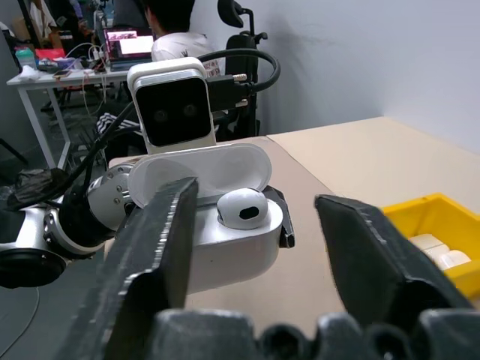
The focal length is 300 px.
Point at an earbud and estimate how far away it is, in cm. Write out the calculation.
Location: (242, 208)
Endpoints: (217, 208), (267, 208)
Size in the image = 267 - 217 = 50 px
True size ~ 1.9 cm
Distance = focal length * true size / size in the image = 300 * 1.9 / 50 = 11.4 cm
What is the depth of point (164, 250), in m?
0.064
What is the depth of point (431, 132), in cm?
75.5
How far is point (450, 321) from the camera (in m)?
0.058
